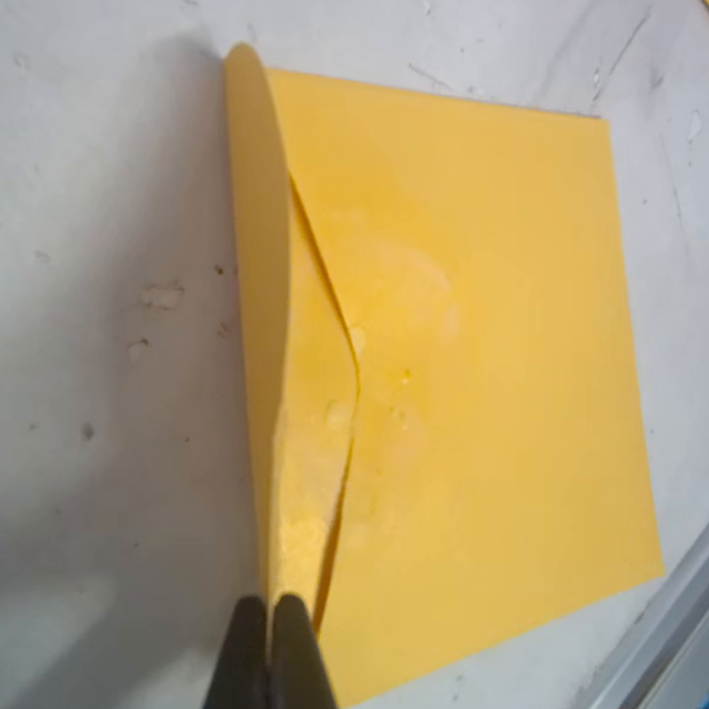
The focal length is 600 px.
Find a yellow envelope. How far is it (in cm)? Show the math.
Position in the image: (445, 416)
Opposite edges: (404, 91), (473, 652)
Span in the image = √((473 - 404)² + (652 - 91)²) = 565 px
Physical span ≈ 11.6 cm
Distance = focal length × physical span / span in the image = 600 × 11.6 / 565 = 12.3 cm
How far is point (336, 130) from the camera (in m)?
0.117
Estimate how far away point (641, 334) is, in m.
0.172
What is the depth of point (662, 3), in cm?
17.4
